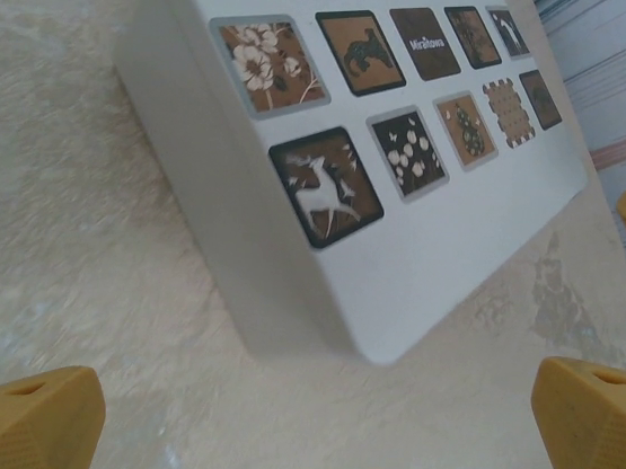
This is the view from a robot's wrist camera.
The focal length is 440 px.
(1) Along the optical axis, what's the offset from the spot at column 282, row 109 to the spot at column 598, row 338, in centimetres?
Solution: 26.8 centimeters
(2) Which has more distance from the camera: the spot at column 490, row 191 or the spot at column 117, row 396?
Solution: The spot at column 490, row 191
(3) The spot at column 492, row 127 and the spot at column 607, row 335: which is further from the camera?
Solution: The spot at column 607, row 335
(4) Checking: how far is the spot at column 490, row 191 from the spot at column 223, row 378, in centimetres?
Solution: 15.6 centimeters
(5) How far off is the spot at column 223, row 378 from whoever took this picture, in centimetres?
Solution: 20.4 centimeters
(6) How far is the spot at column 492, row 127 from the spot at column 117, row 396, in centimetres?
Solution: 22.0 centimeters
(7) How much is the distance from the spot at column 282, row 109 to the spot at column 607, row 335, in centimetres?
Solution: 43.5 centimeters
